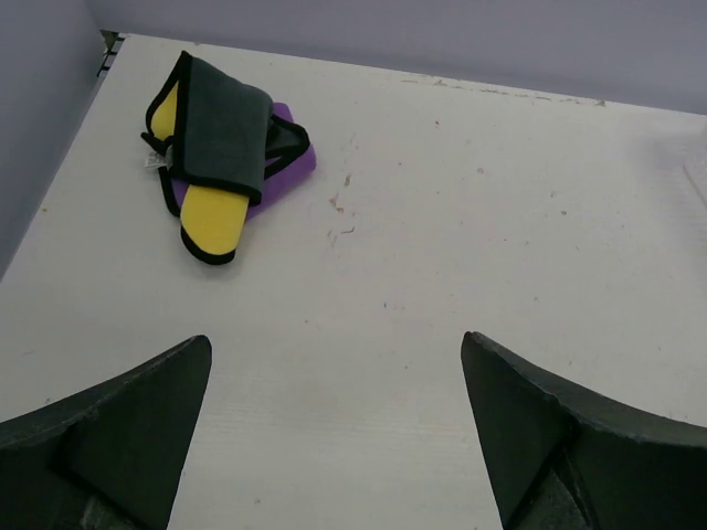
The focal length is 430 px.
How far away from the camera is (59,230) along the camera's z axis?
1.384ft

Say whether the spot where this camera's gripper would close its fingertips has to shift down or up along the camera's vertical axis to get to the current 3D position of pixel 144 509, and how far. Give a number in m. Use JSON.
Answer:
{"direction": "down", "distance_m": 0.032}

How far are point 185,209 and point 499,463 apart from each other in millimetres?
358

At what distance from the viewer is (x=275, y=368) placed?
1.257ft

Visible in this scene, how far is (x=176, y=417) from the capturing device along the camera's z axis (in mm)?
119

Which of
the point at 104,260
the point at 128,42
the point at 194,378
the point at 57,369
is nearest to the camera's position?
the point at 194,378

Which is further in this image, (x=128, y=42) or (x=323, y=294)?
(x=128, y=42)

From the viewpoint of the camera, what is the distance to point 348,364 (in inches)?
15.43

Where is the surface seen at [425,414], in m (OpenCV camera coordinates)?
(0.057, 0.129, 0.379)

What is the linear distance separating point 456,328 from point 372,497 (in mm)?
169

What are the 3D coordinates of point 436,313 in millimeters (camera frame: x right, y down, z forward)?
(75, 44, 425)

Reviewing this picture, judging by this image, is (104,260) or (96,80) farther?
(96,80)

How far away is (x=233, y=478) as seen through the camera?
1.114 feet

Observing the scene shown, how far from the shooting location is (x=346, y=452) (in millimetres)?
357

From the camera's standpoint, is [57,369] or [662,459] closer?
[662,459]

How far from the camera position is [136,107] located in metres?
0.506

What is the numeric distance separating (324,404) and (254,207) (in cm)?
21.1

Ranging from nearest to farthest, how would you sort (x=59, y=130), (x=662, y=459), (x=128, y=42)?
(x=662, y=459), (x=59, y=130), (x=128, y=42)

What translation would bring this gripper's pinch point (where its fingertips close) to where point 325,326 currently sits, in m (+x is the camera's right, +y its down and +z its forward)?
(-0.025, 0.030, 0.258)

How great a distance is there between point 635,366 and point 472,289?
0.176 metres

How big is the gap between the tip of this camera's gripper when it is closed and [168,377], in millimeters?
55

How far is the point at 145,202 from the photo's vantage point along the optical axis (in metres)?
0.447

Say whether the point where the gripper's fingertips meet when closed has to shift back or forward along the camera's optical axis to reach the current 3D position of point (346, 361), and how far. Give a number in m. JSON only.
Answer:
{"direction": "forward", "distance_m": 0.245}

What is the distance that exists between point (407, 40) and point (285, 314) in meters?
0.403

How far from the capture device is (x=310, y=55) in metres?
0.594

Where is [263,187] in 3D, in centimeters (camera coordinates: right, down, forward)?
(-9.9, -8.3, 44.0)

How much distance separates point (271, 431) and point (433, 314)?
185 millimetres
